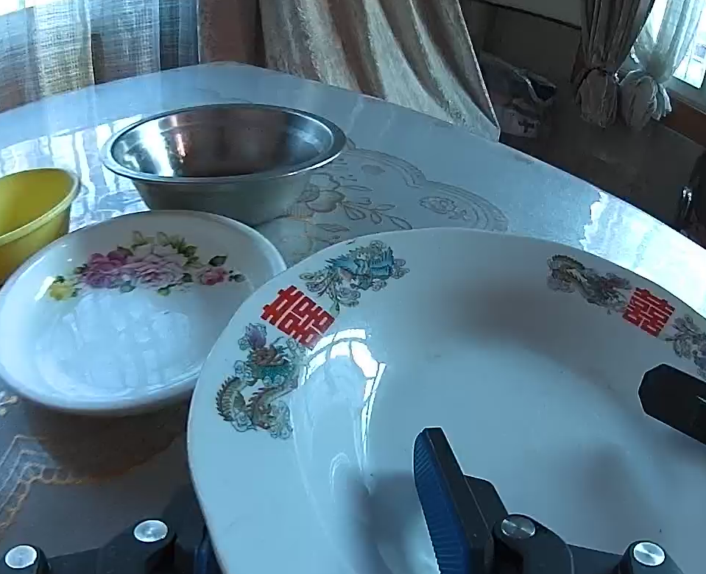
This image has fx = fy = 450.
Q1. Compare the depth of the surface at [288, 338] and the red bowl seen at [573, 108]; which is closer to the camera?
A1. no red bowl in this image

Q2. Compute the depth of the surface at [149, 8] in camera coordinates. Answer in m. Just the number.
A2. 0.866

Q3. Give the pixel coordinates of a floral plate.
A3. [129, 316]

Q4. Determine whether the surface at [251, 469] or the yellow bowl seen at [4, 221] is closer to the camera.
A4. surface at [251, 469]

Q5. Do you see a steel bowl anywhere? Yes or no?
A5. yes

